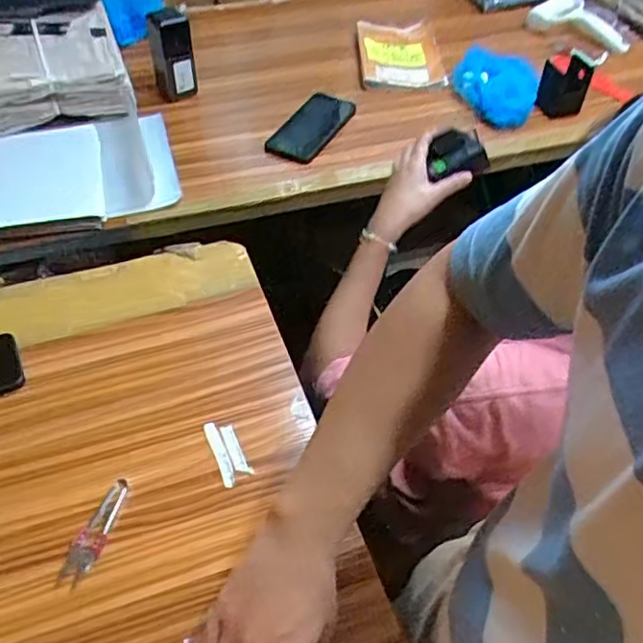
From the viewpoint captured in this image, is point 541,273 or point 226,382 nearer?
point 541,273

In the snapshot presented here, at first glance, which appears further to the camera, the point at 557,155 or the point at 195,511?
the point at 557,155

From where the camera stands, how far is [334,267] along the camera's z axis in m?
1.09

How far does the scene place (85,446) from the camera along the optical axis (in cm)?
66.0

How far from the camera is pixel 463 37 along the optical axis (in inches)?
46.81

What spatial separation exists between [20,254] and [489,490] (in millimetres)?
650

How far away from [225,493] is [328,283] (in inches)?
20.95

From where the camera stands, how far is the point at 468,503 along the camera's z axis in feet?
2.50

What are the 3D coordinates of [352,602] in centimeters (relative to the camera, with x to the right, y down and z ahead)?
(2.7, 24.5, 57.0)

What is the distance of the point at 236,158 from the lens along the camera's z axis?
983mm

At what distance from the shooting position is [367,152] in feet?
3.25

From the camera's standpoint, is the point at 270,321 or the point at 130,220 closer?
the point at 270,321

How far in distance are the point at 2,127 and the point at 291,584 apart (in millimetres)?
812

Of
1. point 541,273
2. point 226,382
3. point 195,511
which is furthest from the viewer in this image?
point 226,382

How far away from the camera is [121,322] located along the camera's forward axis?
0.77 metres

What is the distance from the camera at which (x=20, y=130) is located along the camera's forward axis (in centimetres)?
96.7

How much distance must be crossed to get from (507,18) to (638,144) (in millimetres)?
1033

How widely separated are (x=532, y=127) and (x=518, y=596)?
2.757 ft

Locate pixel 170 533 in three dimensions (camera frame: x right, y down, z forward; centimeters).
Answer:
(-14.0, 19.6, 60.5)

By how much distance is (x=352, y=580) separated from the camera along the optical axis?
1.910 feet

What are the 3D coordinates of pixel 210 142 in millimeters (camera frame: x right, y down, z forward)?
(-172, -277, 1012)

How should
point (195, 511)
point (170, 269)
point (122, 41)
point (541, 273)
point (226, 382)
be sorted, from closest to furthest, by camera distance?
point (541, 273) → point (195, 511) → point (226, 382) → point (170, 269) → point (122, 41)

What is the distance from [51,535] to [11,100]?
2.140ft
